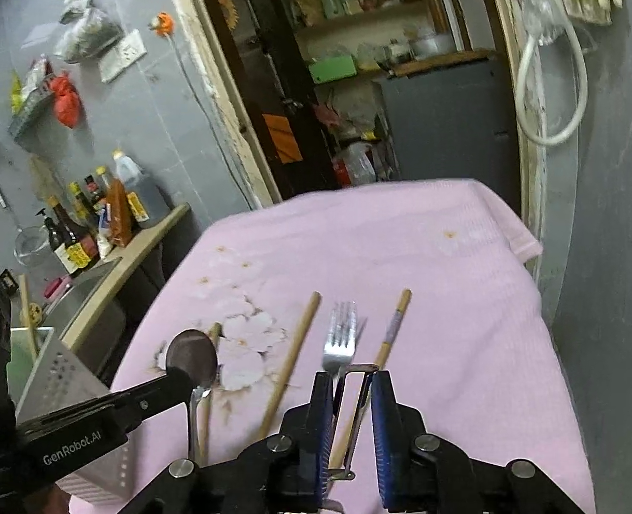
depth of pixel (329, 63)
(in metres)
Roughly 1.593 m from the viewpoint.
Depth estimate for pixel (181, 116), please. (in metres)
That's 0.739 m.
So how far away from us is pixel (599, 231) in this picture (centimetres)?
About 53.0 cm.
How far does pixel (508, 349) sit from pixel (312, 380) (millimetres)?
Around 160 mm.
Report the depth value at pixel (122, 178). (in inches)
About 30.2 in.
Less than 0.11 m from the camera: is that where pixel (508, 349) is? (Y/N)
N
